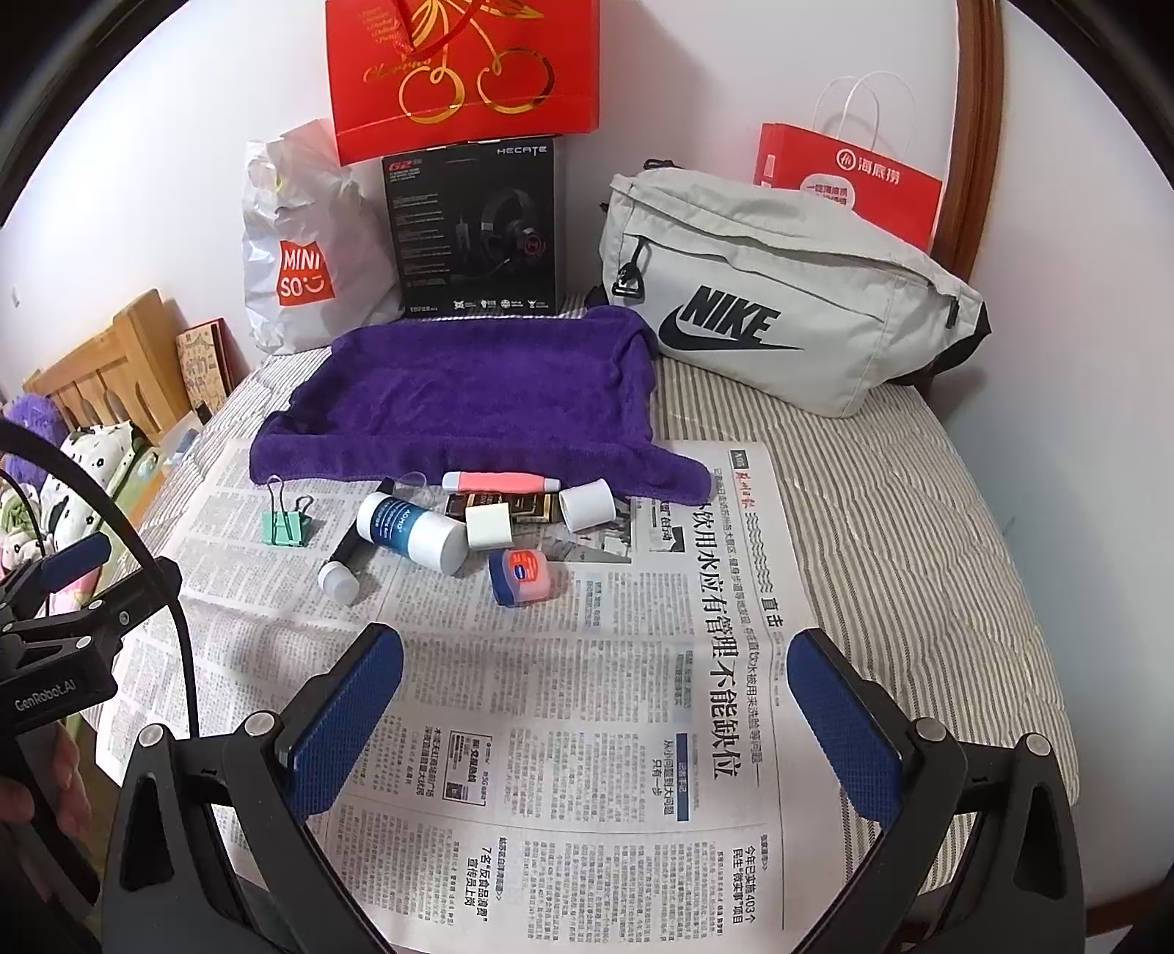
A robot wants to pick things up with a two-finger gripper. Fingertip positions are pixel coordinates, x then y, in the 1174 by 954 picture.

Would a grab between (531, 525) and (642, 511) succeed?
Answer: Yes

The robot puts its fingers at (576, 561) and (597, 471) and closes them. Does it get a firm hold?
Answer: No

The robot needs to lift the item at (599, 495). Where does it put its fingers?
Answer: [[553, 524], [620, 509]]

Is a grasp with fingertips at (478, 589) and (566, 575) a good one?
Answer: Yes

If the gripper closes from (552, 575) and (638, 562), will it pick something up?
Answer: No

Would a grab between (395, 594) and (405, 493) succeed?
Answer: Yes

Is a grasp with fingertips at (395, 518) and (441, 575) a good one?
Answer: No

